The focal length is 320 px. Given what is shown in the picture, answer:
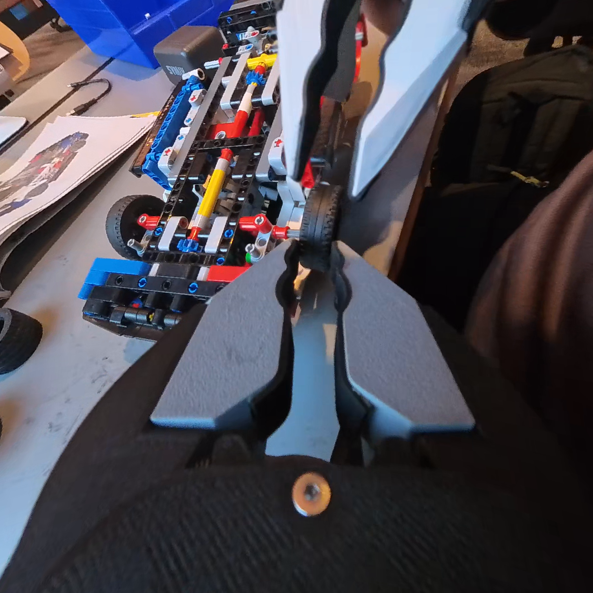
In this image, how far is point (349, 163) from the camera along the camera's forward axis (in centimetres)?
21.8

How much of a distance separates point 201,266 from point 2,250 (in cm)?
23.2

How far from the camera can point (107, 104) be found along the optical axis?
450 millimetres

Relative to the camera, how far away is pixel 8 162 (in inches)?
17.41

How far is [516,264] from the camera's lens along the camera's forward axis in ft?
0.516

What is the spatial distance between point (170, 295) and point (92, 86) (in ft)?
1.812

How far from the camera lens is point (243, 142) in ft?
0.621

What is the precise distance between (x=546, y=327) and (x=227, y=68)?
0.262 meters

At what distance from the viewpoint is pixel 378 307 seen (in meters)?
0.093

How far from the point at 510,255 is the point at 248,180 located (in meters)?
0.154

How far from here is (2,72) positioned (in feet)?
1.406

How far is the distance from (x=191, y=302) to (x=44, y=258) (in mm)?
227

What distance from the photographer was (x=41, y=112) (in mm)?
515

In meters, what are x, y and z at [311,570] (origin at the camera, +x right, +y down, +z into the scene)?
(0.002, 0.036, 0.045)

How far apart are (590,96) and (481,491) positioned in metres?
0.794

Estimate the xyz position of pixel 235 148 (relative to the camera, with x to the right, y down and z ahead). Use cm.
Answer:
(-3.7, -9.2, 18.9)

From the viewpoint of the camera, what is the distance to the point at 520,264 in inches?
6.07

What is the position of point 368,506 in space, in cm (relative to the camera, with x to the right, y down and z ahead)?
(1.1, 3.2, 5.1)
